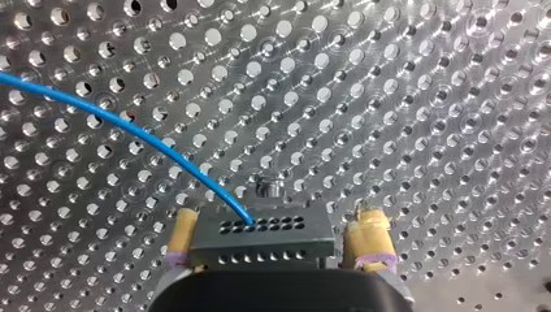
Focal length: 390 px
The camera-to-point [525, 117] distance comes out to 245 mm.
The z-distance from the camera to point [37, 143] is 241 mm.
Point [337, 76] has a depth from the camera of 231 mm.
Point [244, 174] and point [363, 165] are 77 mm apart.
